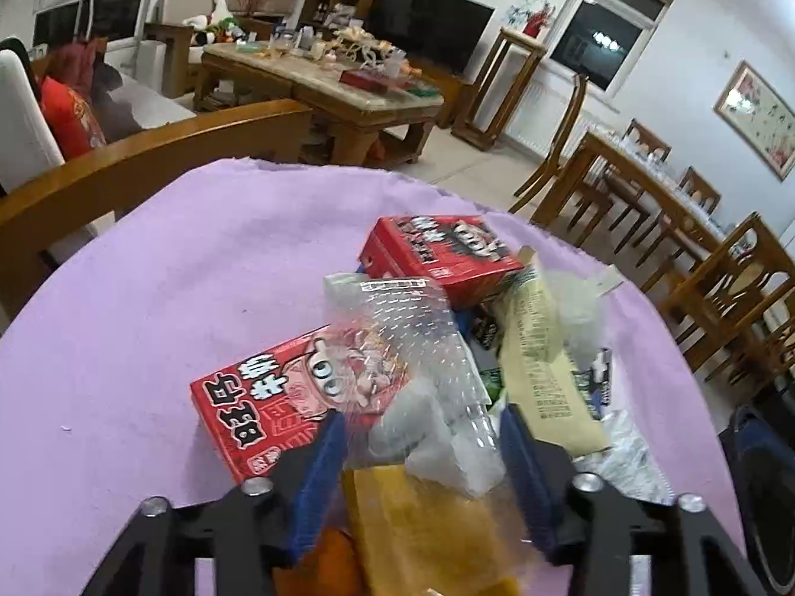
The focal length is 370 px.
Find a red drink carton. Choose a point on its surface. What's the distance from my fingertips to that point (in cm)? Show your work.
Where the fingertips would meet: at (423, 421), depth ≈ 13.1 cm
Red drink carton: at (459, 252), depth ≈ 19.9 cm
Forward = object depth − fingertip depth = 19.9 − 13.1 = 6.8 cm
Right of the fingertips ≈ 2.0 cm
Down from the fingertips ≈ -7.6 cm
Distance = √(forward² + right² + down²) = √(6.8² + 2.0² + (-7.6)²) = 10.4 cm
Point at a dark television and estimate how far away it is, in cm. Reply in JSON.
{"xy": [432, 25], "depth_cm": 244.9}
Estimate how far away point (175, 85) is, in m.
1.67
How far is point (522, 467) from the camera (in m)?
0.09
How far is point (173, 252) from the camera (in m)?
0.20
